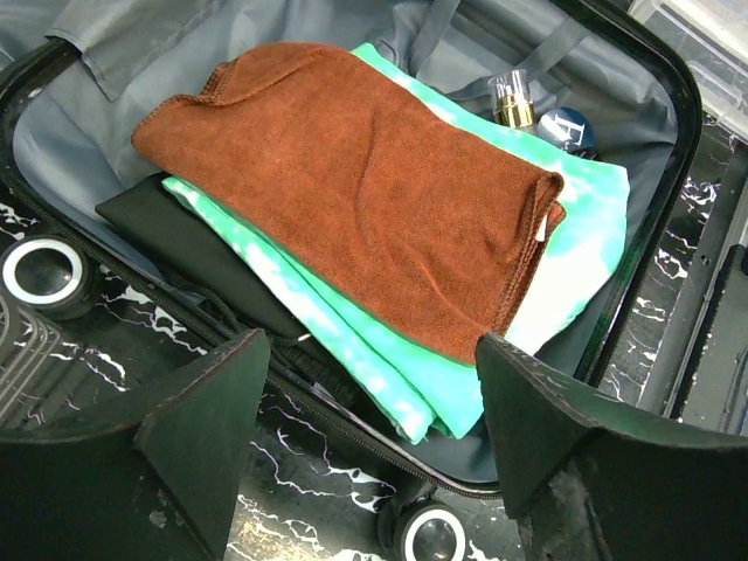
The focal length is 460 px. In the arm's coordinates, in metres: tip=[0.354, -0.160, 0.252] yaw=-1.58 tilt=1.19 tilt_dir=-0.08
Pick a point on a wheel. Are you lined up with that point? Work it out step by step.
Wheel: pixel (429, 532)
Going straight down, the gripper lands at: (328, 388)
Gap right in the picture ≈ 0.078 m
Gap up in the picture ≈ -0.092 m
Picture right, in the arm's axes = (cos(yaw), sin(yaw)) = (cos(-1.58), sin(-1.58)) = (-0.009, -1.000)
Picture up, in the arm's axes = (-sin(yaw), cos(yaw)) = (1.000, -0.009)
Move = gap right × picture right + gap up × picture up = 0.078 × (-0.009, -1.000) + (-0.092) × (1.000, -0.009) = (-0.093, -0.077) m
New position = tip + move = (0.354, -0.160) + (-0.093, -0.077) = (0.261, -0.237) m
Distance to move = √((-0.093)² + (-0.077)²) = 0.121 m
Lined up (within 0.02 m)? 0.121 ≥ 0.02, so no
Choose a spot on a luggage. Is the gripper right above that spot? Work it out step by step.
Luggage: pixel (76, 96)
Going straight down, the gripper lands at: (328, 388)
Gap right in the picture ≈ -0.183 m
Gap up in the picture ≈ 0.191 m
Picture right, in the arm's axes = (cos(yaw), sin(yaw)) = (cos(-1.58), sin(-1.58)) = (-0.009, -1.000)
Picture up, in the arm's axes = (-sin(yaw), cos(yaw)) = (1.000, -0.009)
Move = gap right × picture right + gap up × picture up = -0.183 × (-0.009, -1.000) + 0.191 × (1.000, -0.009) = (0.193, 0.181) m
New position = tip + move = (0.354, -0.160) + (0.193, 0.181) = (0.547, 0.021) m
Distance to move = √(0.193² + 0.181²) = 0.265 m
Lined up (within 0.02 m)? 0.265 ≥ 0.02, so no
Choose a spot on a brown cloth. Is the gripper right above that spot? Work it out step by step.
Brown cloth: pixel (414, 216)
Going straight down, the gripper lands at: (328, 388)
Gap right in the picture ≈ 0.056 m
Gap up in the picture ≈ 0.123 m
Picture right, in the arm's axes = (cos(yaw), sin(yaw)) = (cos(-1.58), sin(-1.58)) = (-0.009, -1.000)
Picture up, in the arm's axes = (-sin(yaw), cos(yaw)) = (1.000, -0.009)
Move = gap right × picture right + gap up × picture up = 0.056 × (-0.009, -1.000) + 0.123 × (1.000, -0.009) = (0.122, -0.057) m
New position = tip + move = (0.354, -0.160) + (0.122, -0.057) = (0.476, -0.217) m
Distance to move = √(0.122² + (-0.057)²) = 0.135 m
Lined up (within 0.02 m)? 0.135 ≥ 0.02, so no
